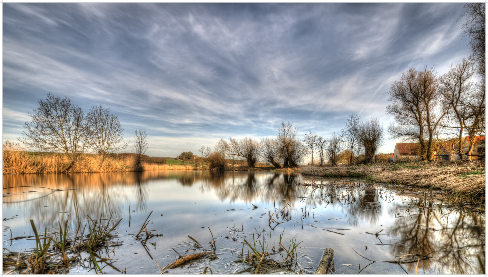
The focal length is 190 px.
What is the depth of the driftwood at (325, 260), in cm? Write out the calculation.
Endpoints: (330, 248), (319, 274)
Real span ≈ 27.9 cm
Span in pixels = √((330 − 319)² + (274 − 248)²) = 28 px
Depth = focal length × real span ÷ span in pixels = 190 × 27.9 ÷ 28 = 189.3 cm
